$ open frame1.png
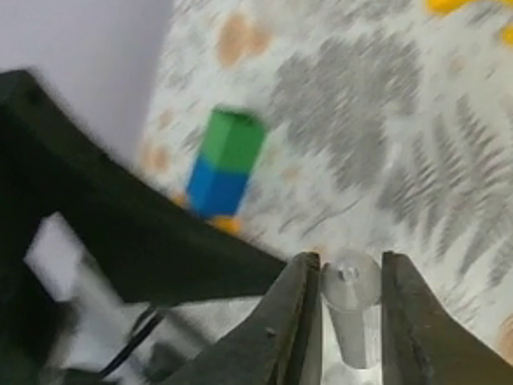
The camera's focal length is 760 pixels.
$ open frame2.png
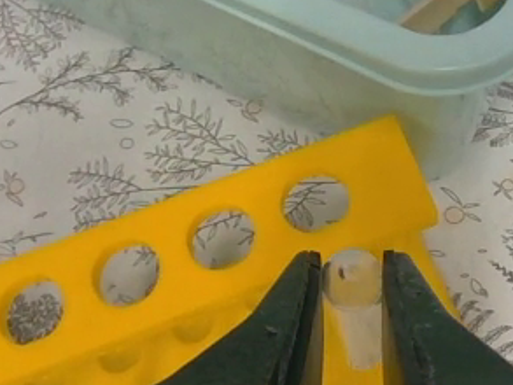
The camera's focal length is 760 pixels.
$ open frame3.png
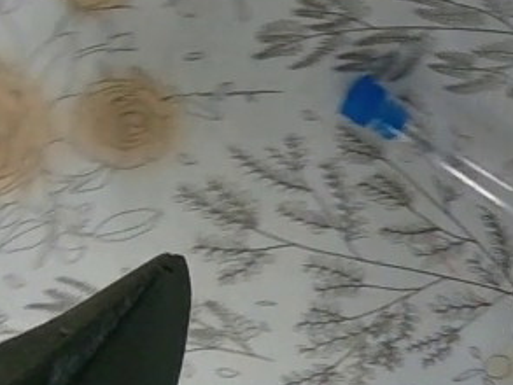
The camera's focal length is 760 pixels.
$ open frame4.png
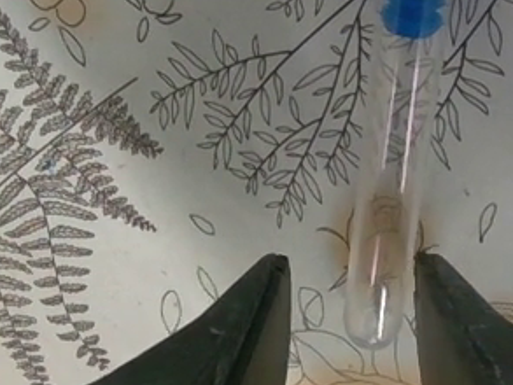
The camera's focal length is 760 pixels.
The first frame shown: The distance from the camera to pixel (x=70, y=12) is 746 millimetres.
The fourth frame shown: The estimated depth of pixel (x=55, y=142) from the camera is 171 millimetres.
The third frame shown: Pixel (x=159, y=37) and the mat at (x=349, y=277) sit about 89 millimetres from each other.
